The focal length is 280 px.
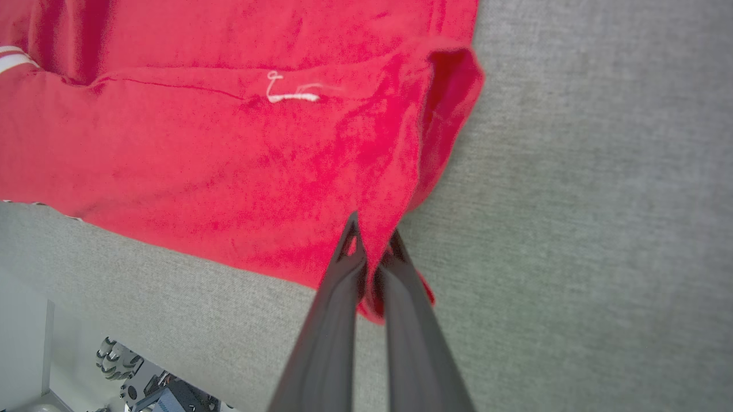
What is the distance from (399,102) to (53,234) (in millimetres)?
266

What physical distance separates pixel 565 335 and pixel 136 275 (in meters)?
0.232

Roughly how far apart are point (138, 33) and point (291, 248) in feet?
0.521

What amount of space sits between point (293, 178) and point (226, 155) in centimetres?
3.8

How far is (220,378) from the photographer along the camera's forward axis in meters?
0.164

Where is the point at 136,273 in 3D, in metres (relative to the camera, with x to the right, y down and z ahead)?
(-0.146, 0.042, 0.174)

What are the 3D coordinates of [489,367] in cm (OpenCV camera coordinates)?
(5.0, 6.6, 11.4)

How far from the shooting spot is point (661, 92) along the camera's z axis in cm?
9.0

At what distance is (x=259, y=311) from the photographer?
0.147m

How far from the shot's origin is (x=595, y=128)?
0.317 feet

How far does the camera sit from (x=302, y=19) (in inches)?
4.92

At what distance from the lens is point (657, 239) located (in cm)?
9.4

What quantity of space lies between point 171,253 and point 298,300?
3.32 inches

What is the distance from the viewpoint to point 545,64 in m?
0.100

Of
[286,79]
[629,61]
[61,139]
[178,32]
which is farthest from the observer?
[61,139]

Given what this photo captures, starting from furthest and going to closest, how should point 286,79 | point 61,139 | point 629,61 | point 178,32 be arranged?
point 61,139 → point 178,32 → point 286,79 → point 629,61

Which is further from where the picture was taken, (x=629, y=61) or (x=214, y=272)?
(x=214, y=272)

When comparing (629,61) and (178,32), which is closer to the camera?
(629,61)

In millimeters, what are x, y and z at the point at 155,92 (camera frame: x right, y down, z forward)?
(-115, -62, 149)

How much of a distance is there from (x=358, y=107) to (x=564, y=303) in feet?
0.361

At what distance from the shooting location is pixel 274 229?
0.136 metres

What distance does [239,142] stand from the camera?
13.6 cm

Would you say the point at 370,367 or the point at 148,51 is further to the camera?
the point at 148,51
